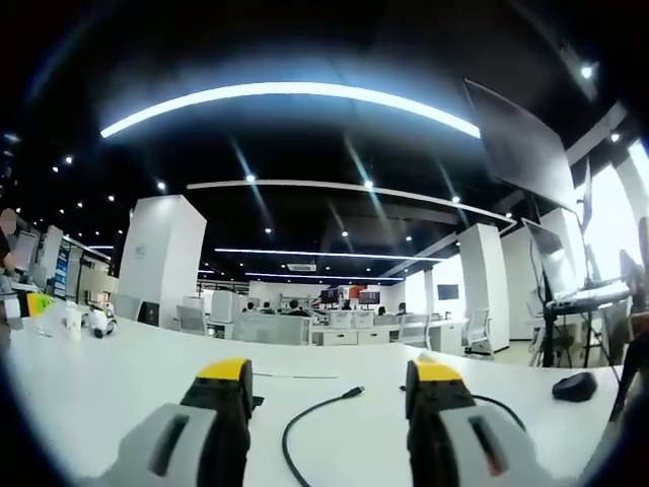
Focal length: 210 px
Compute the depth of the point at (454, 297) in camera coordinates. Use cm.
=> 400.8 cm
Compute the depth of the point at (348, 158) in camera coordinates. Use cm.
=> 273.0 cm
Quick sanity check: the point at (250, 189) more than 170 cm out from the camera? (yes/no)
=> yes
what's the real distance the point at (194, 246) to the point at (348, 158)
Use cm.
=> 285.8 cm
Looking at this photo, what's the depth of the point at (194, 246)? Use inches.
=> 124.8 in
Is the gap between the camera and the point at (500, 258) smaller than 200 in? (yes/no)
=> yes
